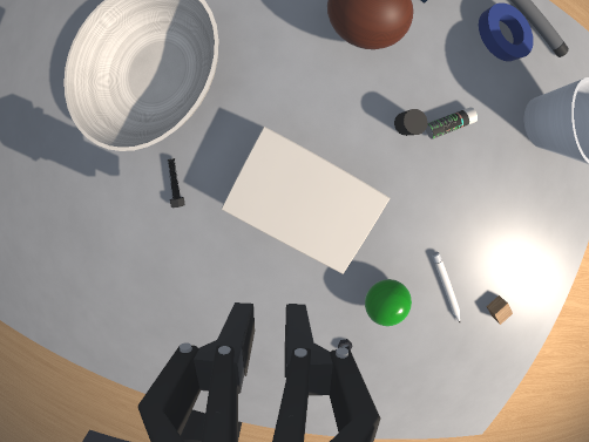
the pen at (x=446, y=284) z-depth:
270 mm
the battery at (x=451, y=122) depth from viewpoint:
229 mm
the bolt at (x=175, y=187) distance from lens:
252 mm
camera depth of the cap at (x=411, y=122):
219 mm
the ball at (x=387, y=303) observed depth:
241 mm
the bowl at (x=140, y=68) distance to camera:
231 mm
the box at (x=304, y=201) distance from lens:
227 mm
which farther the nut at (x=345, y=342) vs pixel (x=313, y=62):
the nut at (x=345, y=342)
